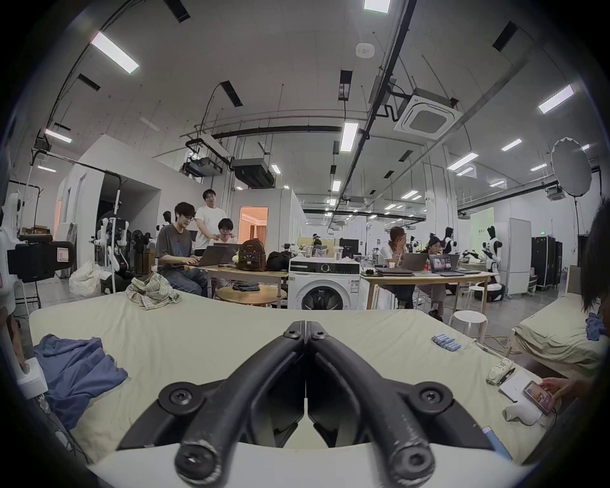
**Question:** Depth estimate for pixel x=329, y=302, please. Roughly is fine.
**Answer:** Estimated at 146 cm.

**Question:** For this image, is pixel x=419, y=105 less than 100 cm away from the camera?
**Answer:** No

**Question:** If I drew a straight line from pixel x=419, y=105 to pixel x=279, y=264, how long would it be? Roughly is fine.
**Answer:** approx 318 cm

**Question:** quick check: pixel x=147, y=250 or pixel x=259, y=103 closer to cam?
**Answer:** Pretty sure it's pixel x=147, y=250.

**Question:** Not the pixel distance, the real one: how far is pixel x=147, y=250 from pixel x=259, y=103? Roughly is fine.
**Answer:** Best guess: 528 cm.

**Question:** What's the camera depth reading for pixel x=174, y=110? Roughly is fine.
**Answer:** 385 cm from the camera.

